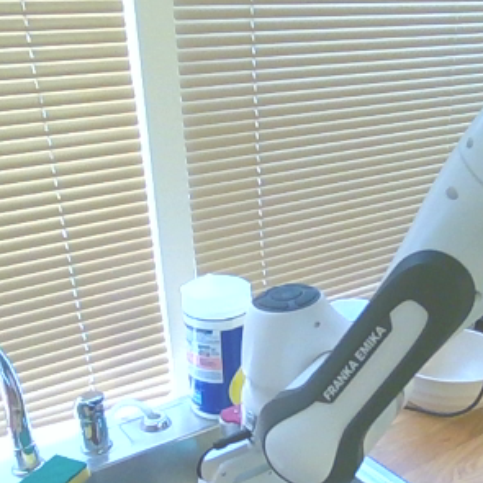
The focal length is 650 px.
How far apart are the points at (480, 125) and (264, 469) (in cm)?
43.9
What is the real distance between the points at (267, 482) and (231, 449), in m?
0.071
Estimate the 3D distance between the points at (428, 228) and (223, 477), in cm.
36.4
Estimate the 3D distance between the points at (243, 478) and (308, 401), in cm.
22.2
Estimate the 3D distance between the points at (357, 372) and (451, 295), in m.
0.096
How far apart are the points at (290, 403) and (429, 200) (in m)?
0.199
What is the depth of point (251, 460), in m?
0.714
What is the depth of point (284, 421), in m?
0.555
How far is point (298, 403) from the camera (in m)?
0.544
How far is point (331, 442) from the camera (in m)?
0.537
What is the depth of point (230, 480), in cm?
71.0
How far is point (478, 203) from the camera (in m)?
0.445
